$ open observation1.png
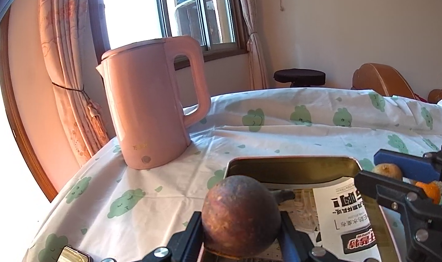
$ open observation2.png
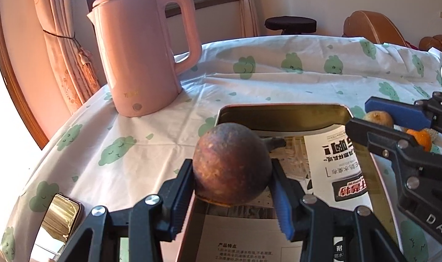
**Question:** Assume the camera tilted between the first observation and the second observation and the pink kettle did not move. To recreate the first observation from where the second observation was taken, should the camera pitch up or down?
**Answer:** up

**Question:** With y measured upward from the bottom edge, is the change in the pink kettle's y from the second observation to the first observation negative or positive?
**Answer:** negative

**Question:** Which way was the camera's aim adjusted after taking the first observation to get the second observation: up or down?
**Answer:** down

